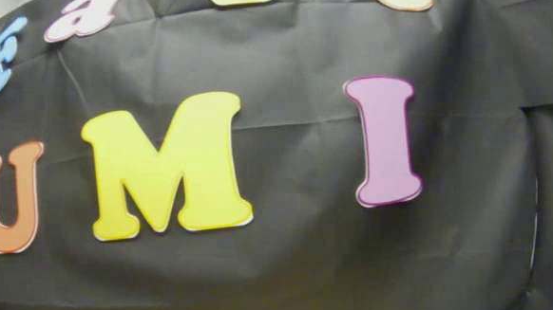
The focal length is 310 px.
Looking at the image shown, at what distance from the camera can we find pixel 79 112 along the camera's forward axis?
0.579 m

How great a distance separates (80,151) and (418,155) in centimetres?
74.5

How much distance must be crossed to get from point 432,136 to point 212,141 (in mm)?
482

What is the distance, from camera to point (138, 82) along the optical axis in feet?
1.954

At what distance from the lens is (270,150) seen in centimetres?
59.7

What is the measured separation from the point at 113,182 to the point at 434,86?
0.758 metres

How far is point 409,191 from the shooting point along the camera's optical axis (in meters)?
0.611

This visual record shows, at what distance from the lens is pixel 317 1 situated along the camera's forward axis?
0.688 meters

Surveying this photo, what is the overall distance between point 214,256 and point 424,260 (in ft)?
1.580

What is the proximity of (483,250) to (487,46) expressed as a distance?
67.0cm

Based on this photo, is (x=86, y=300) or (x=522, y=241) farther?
(x=522, y=241)

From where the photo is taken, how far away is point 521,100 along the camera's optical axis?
0.663 metres

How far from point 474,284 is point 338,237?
0.424 metres

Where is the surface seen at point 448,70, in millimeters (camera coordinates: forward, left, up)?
(665, -424, 273)

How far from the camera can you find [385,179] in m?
0.602

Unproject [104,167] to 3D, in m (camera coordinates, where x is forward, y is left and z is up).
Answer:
(0.571, 0.360, -0.009)

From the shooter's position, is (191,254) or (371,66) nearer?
(191,254)

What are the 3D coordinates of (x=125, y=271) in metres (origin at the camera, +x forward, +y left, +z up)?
(0.547, 0.329, -0.262)

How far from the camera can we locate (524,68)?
64.2 cm

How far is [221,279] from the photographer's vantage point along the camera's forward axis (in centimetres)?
55.3
